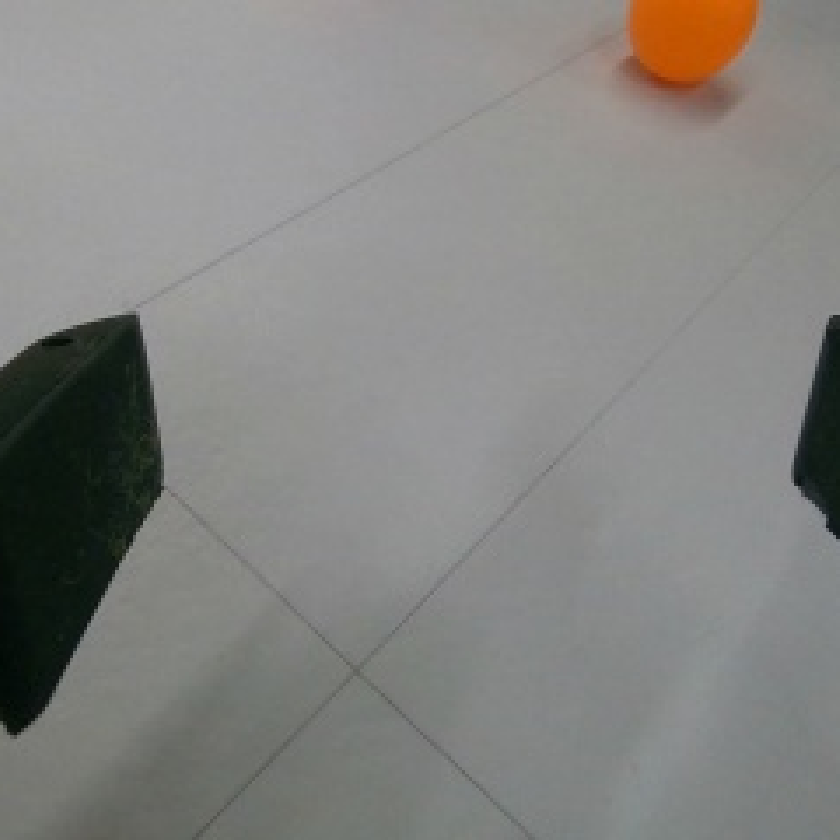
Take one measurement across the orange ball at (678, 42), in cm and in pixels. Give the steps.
True span ~ 3.3 cm
Opposite edges: (635, 42), (743, 42)
Span in the image = 743 - 635 = 108 px
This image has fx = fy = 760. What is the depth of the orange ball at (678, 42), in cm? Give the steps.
Depth = focal length * true span / span in the image = 760 * 3.3 / 108 = 23.2 cm
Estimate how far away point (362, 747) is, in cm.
11.9
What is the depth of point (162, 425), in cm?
15.0
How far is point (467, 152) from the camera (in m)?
0.219
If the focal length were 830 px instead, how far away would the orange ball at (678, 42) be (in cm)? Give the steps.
Depth = focal length * true span / span in the image = 830 * 3.3 / 108 = 25.4 cm
